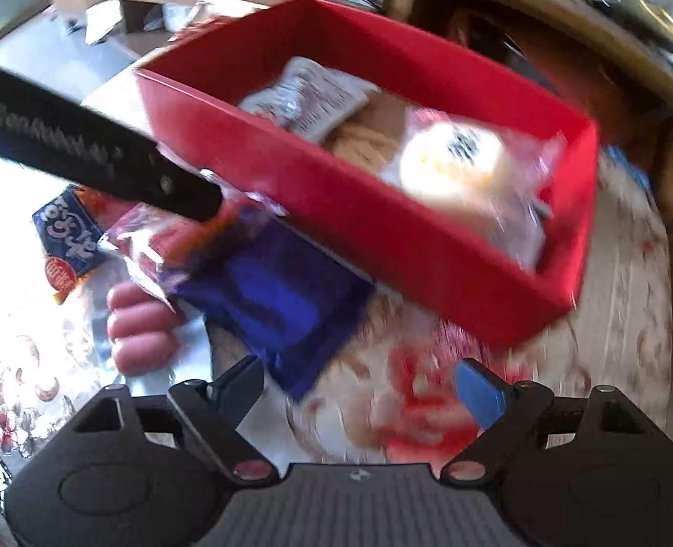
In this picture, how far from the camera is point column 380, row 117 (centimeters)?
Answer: 28.0
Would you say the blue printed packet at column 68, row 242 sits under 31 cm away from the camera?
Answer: Yes.
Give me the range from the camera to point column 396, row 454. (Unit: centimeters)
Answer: 16.2
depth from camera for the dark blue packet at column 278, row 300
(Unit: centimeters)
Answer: 17.9
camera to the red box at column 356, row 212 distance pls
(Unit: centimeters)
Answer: 16.7
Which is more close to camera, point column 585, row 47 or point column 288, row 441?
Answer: point column 288, row 441
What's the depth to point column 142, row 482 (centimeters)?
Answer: 4.7
